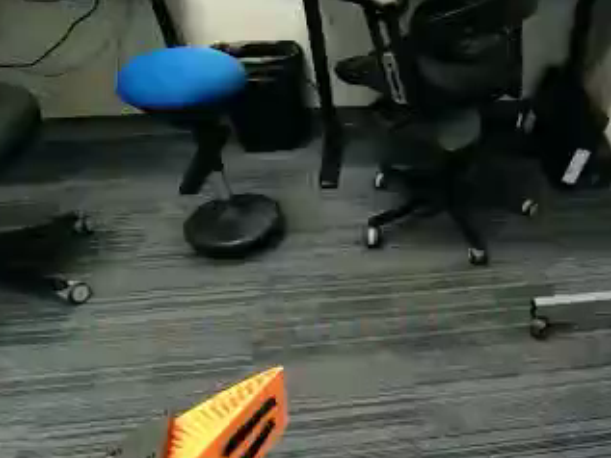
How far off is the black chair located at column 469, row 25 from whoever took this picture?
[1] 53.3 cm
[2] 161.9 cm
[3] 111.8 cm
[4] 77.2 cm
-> 3
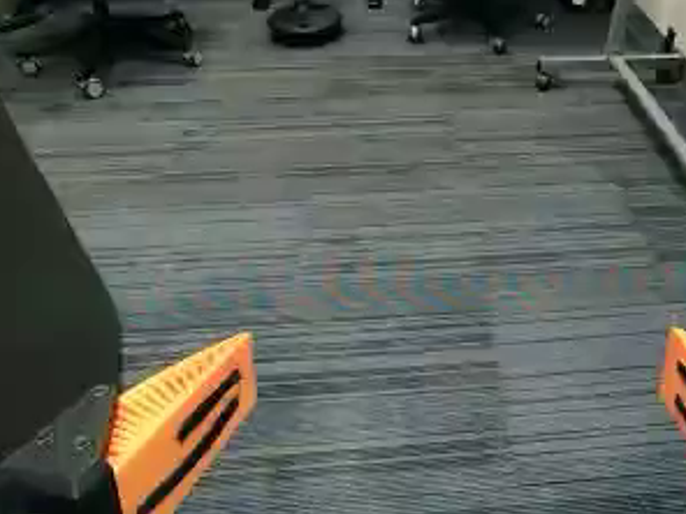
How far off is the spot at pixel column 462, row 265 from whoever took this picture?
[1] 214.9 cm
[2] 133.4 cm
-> 2
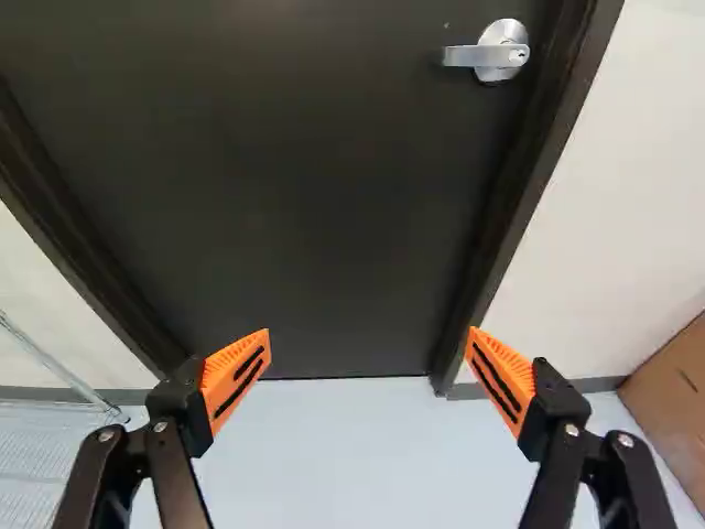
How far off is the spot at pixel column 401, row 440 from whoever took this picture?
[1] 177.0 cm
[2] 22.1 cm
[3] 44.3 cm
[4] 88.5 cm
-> 4
